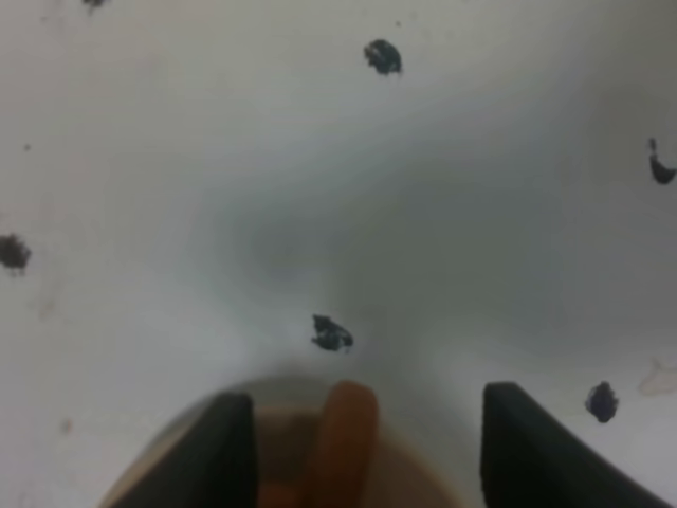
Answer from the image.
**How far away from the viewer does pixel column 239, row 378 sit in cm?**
17

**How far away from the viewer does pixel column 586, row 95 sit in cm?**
16

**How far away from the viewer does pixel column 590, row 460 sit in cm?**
9

